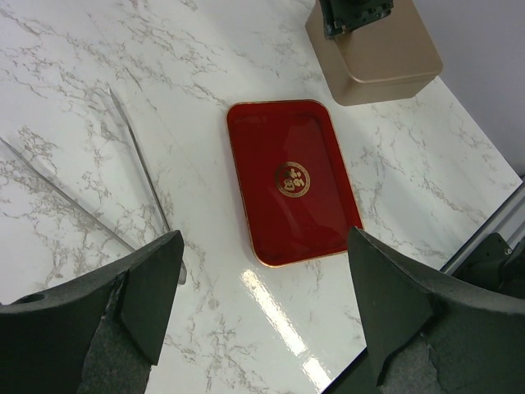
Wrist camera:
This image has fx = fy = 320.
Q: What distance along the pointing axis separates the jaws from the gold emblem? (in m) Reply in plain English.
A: 0.245 metres.
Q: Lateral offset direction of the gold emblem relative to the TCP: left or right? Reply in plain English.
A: Right, that's it.
